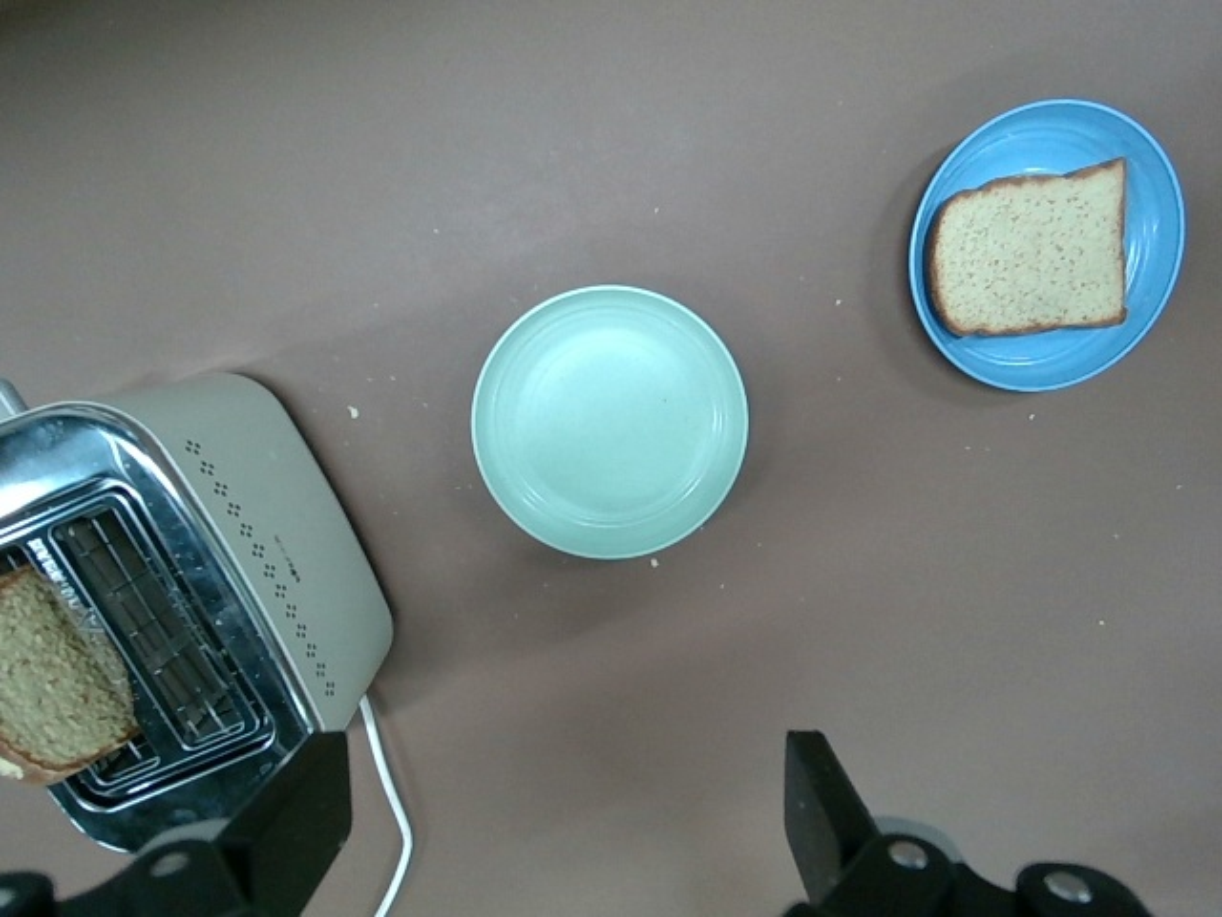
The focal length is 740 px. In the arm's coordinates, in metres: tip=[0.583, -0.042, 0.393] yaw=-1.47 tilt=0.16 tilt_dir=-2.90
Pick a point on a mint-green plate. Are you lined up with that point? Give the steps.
Mint-green plate: at (608, 409)
Where the gripper would land: (590, 418)
Offset right in the image ≈ 0.014 m
Offset up in the image ≈ 0.006 m
Image right, in the arm's axes = (cos(yaw), sin(yaw)) = (cos(-1.47), sin(-1.47)) = (0.101, -0.995)
Image up, in the arm's axes = (-sin(yaw), cos(yaw)) = (0.995, 0.101)
Move = offset right × image right + offset up × image up = 0.014 × (0.101, -0.995) + 0.006 × (0.995, 0.101) = (0.007, -0.013) m
Target = tip + move = (0.583, -0.042) + (0.007, -0.013) = (0.590, -0.055) m
Length of the move = √(0.007² + (-0.013)²) = 0.015 m
Lined up (within 0.02 m)? 0.015 < 0.02, so yes
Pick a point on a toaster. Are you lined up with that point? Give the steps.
Toaster: at (180, 514)
Where the gripper would land: (590, 418)
Offset right in the image ≈ -0.207 m
Offset up in the image ≈ -0.012 m
Image right, in the arm's axes = (cos(yaw), sin(yaw)) = (cos(-1.47), sin(-1.47)) = (0.101, -0.995)
Image up, in the arm's axes = (-sin(yaw), cos(yaw)) = (0.995, 0.101)
Move = offset right × image right + offset up × image up = -0.207 × (0.101, -0.995) + (-0.012) × (0.995, 0.101) = (-0.033, 0.205) m
Target = tip + move = (0.583, -0.042) + (-0.033, 0.205) = (0.550, 0.163) m
Length of the move = √((-0.033)² + 0.205²) = 0.208 m
Lined up (within 0.02 m)? 0.208 ≥ 0.02, so no
